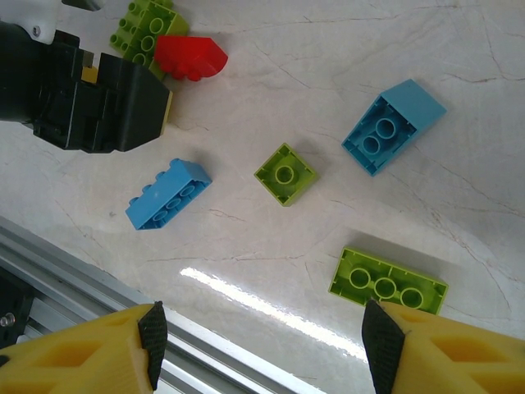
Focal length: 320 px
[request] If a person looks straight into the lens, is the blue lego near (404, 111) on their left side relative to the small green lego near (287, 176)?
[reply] Yes
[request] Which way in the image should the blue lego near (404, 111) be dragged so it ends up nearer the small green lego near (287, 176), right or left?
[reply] Left
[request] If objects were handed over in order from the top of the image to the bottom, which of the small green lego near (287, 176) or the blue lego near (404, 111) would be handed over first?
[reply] The blue lego
